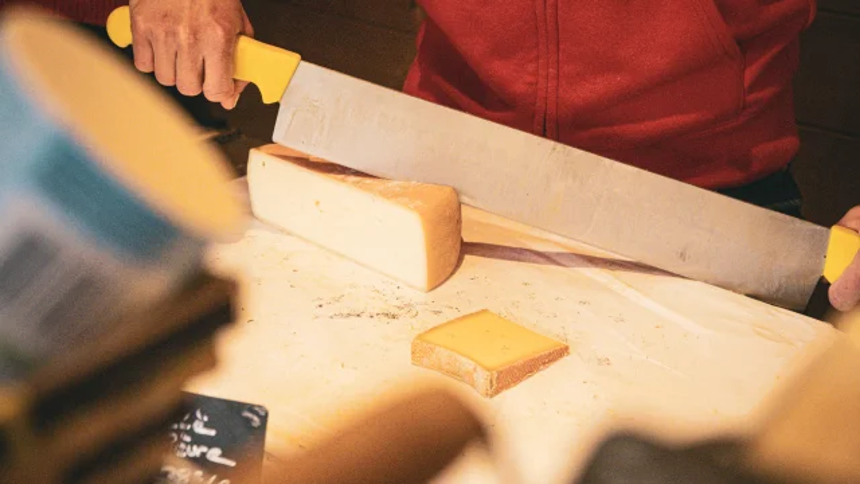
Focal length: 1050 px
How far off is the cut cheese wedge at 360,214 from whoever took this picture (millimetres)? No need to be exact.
About 703 mm.
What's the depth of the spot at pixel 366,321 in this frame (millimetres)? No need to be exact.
About 664 mm.
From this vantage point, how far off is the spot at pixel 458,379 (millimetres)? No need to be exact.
About 619 mm.
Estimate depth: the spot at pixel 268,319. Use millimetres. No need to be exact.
About 661 mm.
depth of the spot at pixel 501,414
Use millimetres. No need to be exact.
About 602 mm.
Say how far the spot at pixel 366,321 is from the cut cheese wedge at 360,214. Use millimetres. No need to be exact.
About 79 mm.
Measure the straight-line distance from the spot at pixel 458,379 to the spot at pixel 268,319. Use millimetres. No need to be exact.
About 130 mm.
